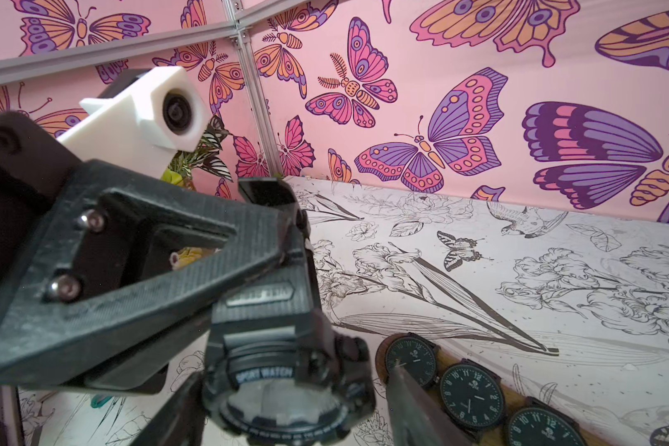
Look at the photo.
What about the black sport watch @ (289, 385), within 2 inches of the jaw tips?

Yes.

